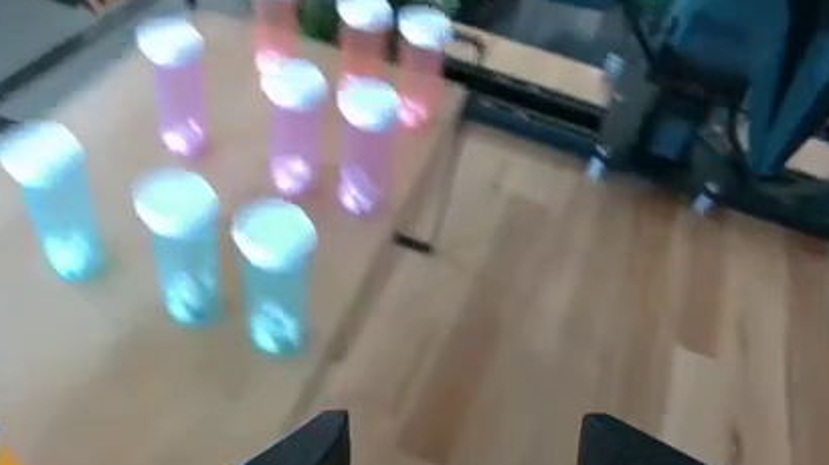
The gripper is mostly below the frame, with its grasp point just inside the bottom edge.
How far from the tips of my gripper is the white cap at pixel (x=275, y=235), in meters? About 0.150 meters.
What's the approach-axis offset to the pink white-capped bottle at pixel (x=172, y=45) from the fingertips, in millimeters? Looks like 235 millimeters.
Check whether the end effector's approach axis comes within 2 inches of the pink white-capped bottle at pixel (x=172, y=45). nope
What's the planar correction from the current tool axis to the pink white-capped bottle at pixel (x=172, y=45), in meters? It's 0.125 meters left and 0.077 meters up in the gripper's frame.
